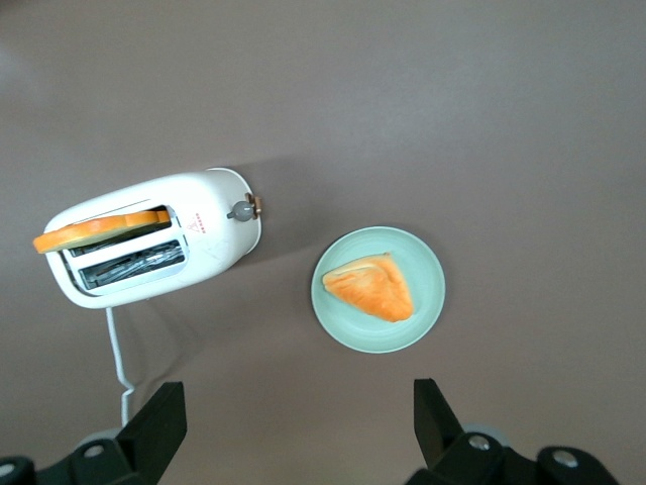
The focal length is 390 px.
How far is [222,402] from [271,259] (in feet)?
0.884

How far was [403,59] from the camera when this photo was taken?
545 millimetres

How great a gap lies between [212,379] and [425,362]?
1.171 ft

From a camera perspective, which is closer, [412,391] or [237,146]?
[237,146]

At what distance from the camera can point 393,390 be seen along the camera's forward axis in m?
0.647

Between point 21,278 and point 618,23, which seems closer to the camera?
point 618,23

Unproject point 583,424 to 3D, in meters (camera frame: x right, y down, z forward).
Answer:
(0.432, 0.305, 0.648)

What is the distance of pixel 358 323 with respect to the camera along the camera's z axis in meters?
0.617

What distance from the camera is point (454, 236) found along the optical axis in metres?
0.592

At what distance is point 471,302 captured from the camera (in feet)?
2.008

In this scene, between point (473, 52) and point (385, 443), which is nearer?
point (473, 52)

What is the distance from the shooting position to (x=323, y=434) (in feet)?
2.194

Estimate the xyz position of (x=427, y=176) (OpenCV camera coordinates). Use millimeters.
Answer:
(148, -99, 576)

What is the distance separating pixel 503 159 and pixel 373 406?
446 mm

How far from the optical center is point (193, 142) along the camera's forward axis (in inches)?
22.76

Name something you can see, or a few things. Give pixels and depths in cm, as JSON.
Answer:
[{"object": "toast", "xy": [102, 230], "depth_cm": 37.0}, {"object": "toaster", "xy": [207, 227], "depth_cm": 43.5}, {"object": "button", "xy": [240, 211], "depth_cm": 44.8}]

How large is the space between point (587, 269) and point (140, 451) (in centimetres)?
66.7

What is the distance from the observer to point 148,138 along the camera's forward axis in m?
0.579
